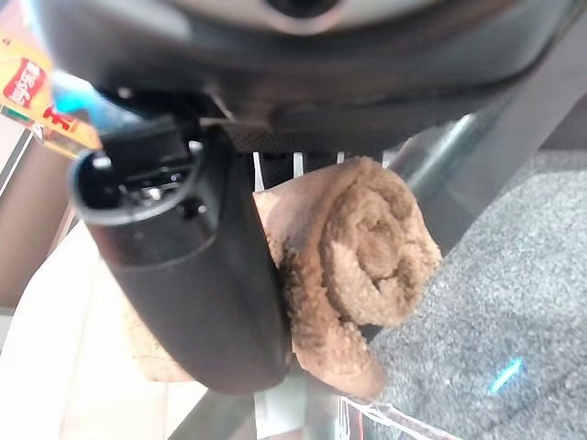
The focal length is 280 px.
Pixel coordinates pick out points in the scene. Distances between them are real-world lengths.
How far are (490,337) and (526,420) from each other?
100 millimetres

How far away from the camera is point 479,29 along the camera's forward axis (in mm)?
43

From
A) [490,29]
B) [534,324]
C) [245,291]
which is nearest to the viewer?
[490,29]

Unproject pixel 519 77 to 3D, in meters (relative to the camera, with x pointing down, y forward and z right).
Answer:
(-0.028, 0.052, 0.043)

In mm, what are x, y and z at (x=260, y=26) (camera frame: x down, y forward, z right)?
(-31, 43, -5)

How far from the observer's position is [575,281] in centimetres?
35.9

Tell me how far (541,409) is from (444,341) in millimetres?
127

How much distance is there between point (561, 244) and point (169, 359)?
1.649 ft

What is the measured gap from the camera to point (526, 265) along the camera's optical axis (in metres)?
0.40

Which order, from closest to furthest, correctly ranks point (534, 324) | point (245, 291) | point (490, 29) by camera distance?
point (490, 29) < point (245, 291) < point (534, 324)

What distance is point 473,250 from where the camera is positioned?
1.466 ft

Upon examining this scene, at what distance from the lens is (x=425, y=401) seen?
414 mm

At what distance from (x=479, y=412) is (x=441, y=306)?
14.3 centimetres

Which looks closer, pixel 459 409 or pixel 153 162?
pixel 153 162

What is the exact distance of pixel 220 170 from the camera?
6.2 cm

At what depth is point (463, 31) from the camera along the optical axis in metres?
0.04

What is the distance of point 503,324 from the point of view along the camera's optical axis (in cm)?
38.9

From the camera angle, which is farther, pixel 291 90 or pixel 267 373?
pixel 267 373

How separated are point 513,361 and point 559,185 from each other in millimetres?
259

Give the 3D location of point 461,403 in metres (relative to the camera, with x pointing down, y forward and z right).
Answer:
(0.246, 0.386, 0.237)

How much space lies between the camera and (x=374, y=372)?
96mm

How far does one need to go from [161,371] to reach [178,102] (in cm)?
10.3
